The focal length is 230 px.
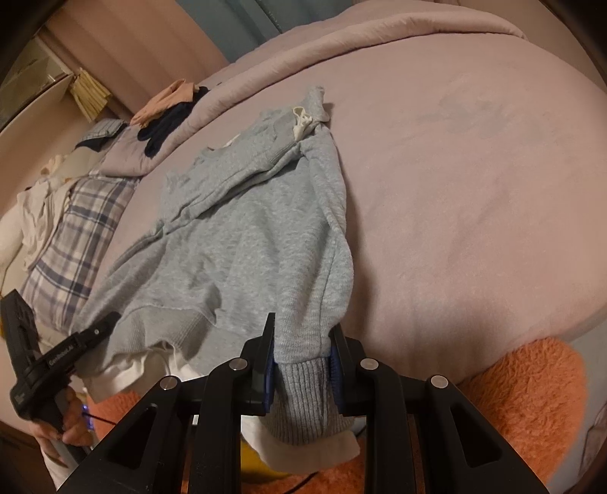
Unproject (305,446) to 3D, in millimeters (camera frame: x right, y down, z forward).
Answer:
(1, 86, 84)

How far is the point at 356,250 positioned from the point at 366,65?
1.525 ft

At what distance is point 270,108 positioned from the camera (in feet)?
1.44

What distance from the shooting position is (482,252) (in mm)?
121

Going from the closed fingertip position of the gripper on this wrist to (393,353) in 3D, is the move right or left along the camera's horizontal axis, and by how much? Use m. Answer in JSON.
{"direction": "right", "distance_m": 0.052}

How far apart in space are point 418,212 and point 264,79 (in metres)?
0.65

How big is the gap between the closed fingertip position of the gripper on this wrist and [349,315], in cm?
3.6

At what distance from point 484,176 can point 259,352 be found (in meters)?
0.21

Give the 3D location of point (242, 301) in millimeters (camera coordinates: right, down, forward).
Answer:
(-50, 33, 187)

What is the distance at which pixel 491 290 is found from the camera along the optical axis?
0.11m

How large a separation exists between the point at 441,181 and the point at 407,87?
0.714 feet

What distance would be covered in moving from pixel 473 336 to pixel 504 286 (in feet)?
0.13

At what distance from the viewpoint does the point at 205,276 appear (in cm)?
22.4

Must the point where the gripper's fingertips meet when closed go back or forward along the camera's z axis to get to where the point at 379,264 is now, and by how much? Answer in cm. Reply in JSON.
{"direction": "forward", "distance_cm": 2.6}

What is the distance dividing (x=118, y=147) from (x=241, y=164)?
1001 mm

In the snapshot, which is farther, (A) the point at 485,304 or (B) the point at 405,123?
(B) the point at 405,123

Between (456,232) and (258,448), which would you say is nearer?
(258,448)

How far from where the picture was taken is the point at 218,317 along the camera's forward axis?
0.19 meters

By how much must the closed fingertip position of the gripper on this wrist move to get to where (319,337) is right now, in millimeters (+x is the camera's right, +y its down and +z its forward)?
(6, -3, -28)

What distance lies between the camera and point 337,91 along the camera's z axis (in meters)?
0.34

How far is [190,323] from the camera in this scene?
0.18 metres

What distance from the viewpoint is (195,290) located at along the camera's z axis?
0.695 feet

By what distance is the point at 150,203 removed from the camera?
55.0cm

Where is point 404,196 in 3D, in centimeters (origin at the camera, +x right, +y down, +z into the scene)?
(8.2, -5.2, 17.2)

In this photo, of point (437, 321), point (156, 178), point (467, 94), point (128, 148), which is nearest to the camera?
point (437, 321)

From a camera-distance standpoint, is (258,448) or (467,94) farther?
(467,94)

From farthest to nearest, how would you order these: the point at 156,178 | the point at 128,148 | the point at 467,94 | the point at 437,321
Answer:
the point at 128,148
the point at 156,178
the point at 467,94
the point at 437,321
